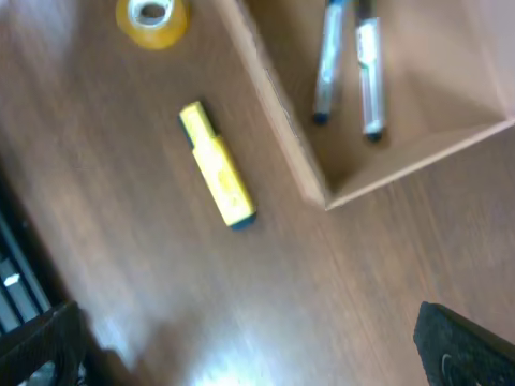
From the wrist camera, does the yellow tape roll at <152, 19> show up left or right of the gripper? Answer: My answer: left.
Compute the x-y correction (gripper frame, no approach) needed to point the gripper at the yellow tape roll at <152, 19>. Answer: To line the gripper up with the yellow tape roll at <152, 19> in its own frame, it should move 9.0 centimetres to the left and 8.2 centimetres up.
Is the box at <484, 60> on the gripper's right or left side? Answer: My answer: right.
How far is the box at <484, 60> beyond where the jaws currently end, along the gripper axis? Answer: 17.6 centimetres or so.
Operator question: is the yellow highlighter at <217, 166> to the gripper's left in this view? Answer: Yep
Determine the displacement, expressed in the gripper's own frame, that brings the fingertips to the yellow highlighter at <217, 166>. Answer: Go 3.3 centimetres to the left, 3.6 centimetres down and 21.6 centimetres forward.
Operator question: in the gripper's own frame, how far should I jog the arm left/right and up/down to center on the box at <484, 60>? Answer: In the gripper's frame, pointing the fingers straight at the box at <484, 60> calls for a shift of 15.3 centimetres to the right and 5.5 centimetres up.
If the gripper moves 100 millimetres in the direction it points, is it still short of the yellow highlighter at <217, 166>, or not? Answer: Yep
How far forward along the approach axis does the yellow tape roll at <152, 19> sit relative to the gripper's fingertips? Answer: About 26.7 centimetres, forward only.
